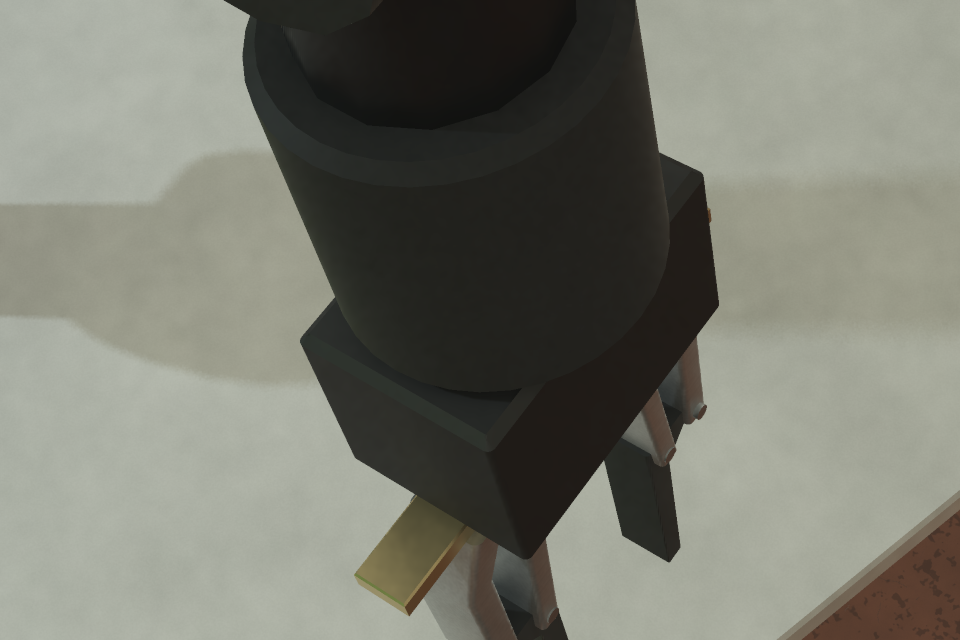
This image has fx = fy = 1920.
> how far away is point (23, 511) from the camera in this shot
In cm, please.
77.6 centimeters, roughly.
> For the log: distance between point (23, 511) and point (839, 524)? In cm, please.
About 32.7 centimeters.
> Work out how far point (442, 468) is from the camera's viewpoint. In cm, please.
Maybe 40.1 centimeters.
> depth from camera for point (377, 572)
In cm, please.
Approximately 42.3 centimeters.
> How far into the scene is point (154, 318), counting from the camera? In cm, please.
Looks like 81.4 centimeters.
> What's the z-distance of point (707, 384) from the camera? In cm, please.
It's about 79.3 centimeters away.
